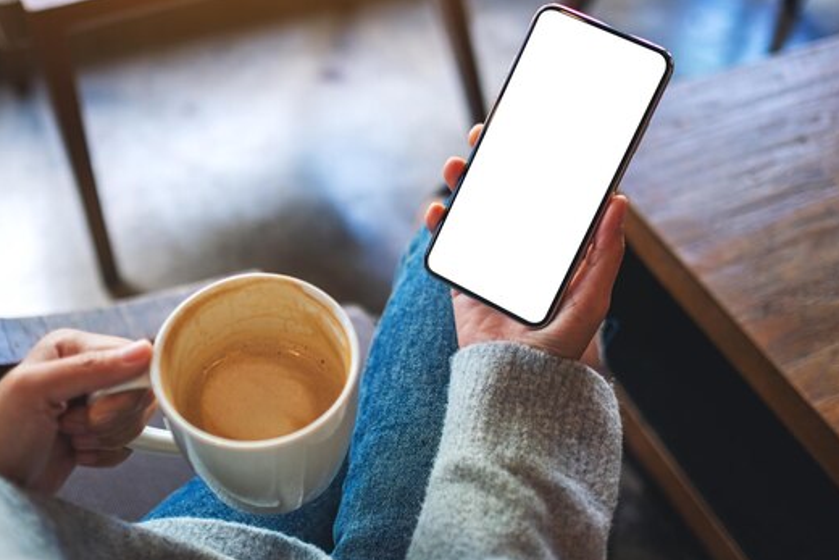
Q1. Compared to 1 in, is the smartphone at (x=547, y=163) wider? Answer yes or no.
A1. yes

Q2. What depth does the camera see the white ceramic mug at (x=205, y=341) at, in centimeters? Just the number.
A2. 62.8

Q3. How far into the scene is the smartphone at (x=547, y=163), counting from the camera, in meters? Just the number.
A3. 0.714

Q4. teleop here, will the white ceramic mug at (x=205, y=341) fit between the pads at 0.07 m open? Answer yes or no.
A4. no

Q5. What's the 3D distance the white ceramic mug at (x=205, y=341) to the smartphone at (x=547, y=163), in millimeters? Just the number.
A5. 204

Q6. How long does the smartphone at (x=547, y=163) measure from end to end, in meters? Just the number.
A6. 0.152

